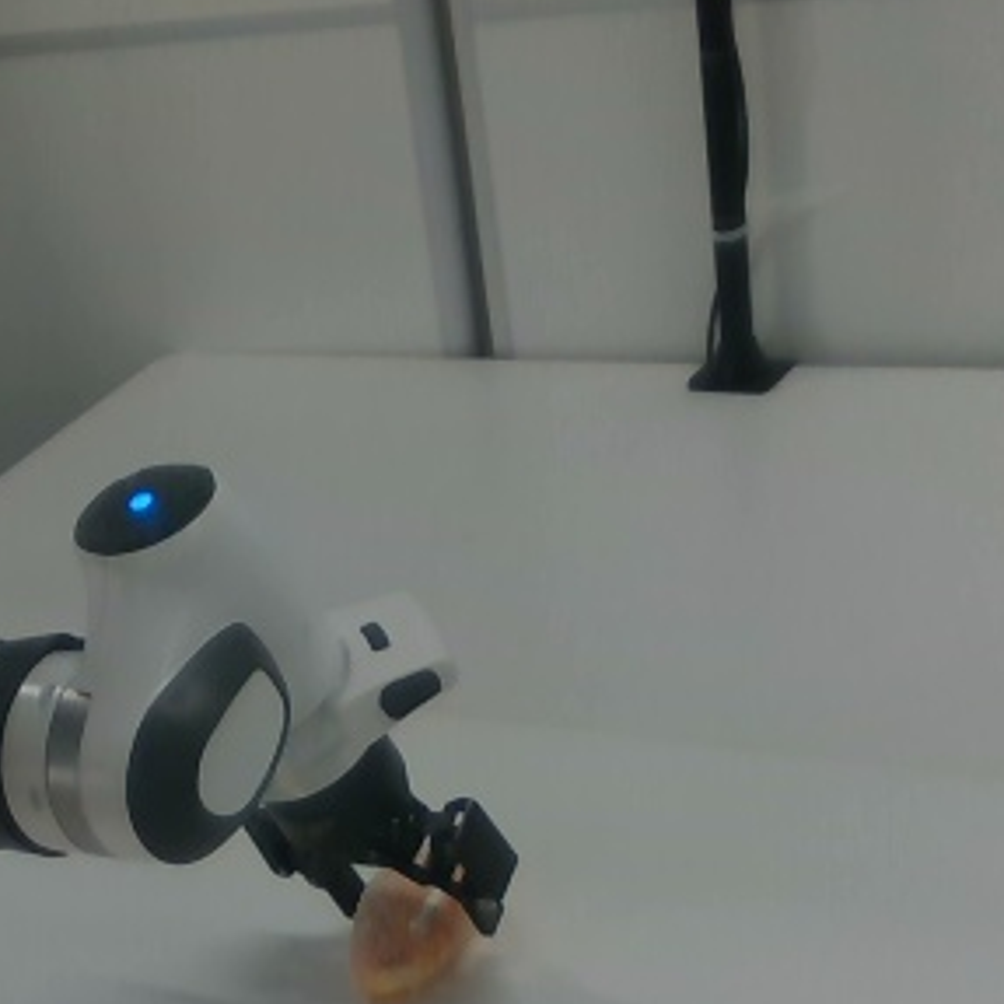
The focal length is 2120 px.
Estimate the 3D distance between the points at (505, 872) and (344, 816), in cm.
10.3
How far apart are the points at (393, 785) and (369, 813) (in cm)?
2.1
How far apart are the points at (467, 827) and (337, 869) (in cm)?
12.7
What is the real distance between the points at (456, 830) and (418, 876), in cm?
4.6
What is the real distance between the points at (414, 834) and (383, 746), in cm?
5.4
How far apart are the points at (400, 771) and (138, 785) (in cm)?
21.8
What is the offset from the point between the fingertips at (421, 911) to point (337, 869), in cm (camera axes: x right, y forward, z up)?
-4.8, 0.1, 2.4
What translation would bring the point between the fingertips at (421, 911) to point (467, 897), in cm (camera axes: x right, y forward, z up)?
2.1, -6.5, 1.1
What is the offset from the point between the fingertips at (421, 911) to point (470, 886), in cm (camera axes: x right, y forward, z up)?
2.2, -6.7, 1.6
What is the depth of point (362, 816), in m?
1.085
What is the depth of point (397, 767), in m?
1.098
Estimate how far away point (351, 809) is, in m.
1.080
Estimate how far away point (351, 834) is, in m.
1.091
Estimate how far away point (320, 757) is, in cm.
103.9
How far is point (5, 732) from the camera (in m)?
0.957
